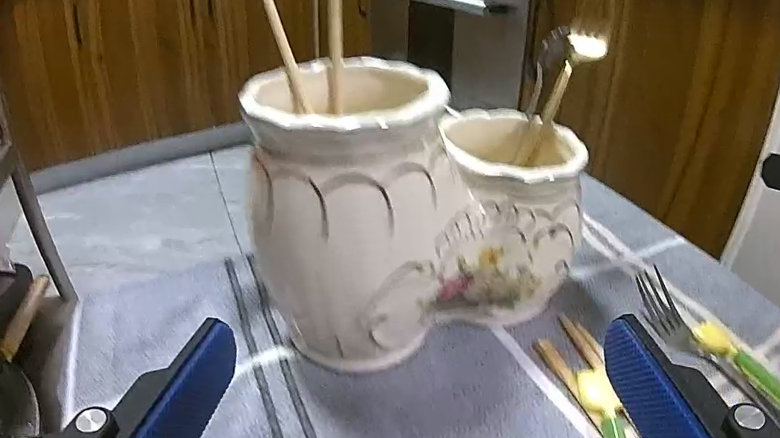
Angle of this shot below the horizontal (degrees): 34
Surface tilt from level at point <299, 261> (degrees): 87
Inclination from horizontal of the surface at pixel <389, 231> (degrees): 79
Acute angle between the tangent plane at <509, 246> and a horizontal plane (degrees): 78
